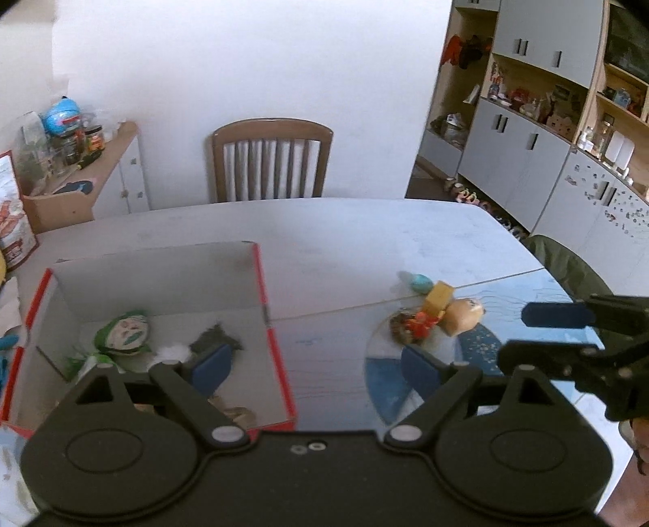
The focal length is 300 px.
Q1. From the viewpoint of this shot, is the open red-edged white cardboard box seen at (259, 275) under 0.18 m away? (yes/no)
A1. No.

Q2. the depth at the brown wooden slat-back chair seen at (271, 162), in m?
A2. Around 1.116 m.

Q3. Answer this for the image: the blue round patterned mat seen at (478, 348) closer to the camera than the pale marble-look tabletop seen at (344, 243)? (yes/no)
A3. Yes.

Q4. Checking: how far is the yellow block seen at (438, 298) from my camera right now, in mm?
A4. Estimated at 406 mm.

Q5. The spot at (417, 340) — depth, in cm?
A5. The depth is 37.7 cm.

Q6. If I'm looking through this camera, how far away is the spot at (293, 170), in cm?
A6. The depth is 116.1 cm.

